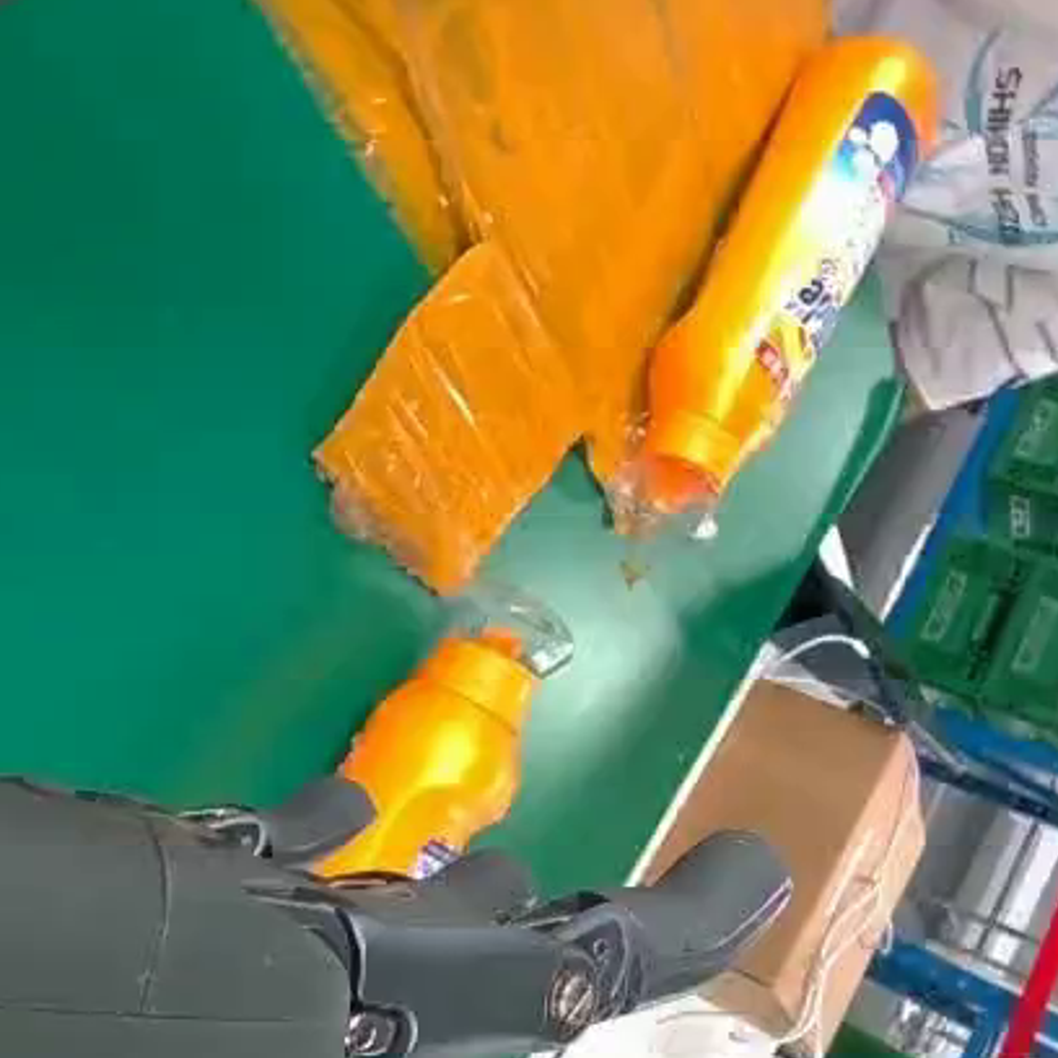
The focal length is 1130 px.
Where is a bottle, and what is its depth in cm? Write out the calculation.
Pixel: (774, 260)
Endpoints: (715, 252), (835, 314)
Span in the image = √((835 - 715)² + (314 - 252)²) = 135 px
True span ≈ 7.2 cm
Depth = focal length · true span / span in the image = 1130 · 7.2 / 135 = 60.3 cm
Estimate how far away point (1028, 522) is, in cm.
268.1
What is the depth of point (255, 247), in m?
0.394
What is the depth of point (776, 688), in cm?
84.1
